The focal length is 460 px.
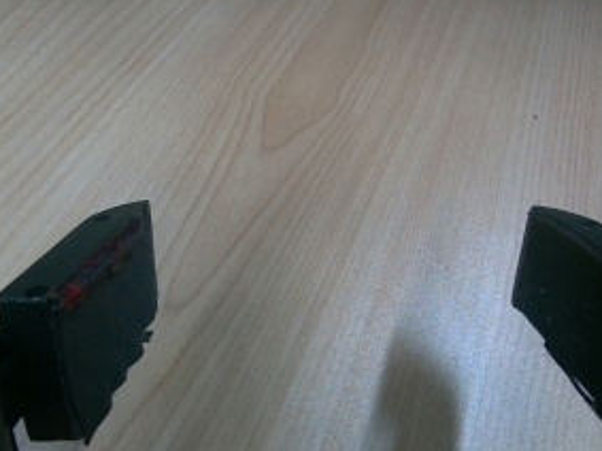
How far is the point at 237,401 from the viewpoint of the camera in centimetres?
10.9

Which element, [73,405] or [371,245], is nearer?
[73,405]

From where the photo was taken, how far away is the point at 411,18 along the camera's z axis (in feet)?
0.63

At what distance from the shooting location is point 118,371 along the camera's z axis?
0.254ft

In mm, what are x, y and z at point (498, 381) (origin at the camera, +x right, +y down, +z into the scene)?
(50, 39, 117)

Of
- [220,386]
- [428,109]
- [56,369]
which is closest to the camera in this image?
[56,369]

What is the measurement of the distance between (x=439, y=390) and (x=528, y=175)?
3.19 inches

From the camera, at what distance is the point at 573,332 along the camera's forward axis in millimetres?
81

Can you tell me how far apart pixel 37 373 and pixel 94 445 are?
0.154 feet

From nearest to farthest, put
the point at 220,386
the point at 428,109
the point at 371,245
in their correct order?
the point at 220,386
the point at 371,245
the point at 428,109

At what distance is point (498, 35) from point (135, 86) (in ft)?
0.49

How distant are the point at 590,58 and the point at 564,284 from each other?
0.502 ft

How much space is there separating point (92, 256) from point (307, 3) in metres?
0.16

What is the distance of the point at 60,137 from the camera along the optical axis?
143 millimetres

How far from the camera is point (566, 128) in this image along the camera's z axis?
168 millimetres

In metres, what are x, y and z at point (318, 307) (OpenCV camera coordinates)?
(0.004, 0.022, 0.123)

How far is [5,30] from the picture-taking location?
16.7 cm

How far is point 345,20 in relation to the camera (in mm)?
188

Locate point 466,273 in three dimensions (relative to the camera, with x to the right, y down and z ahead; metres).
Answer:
(0.047, 0.014, 0.133)

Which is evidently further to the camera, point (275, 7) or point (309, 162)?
point (275, 7)

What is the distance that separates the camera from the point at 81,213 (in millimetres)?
130

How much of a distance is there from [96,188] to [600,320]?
0.13 m

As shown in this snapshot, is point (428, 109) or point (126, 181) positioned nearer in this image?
point (126, 181)
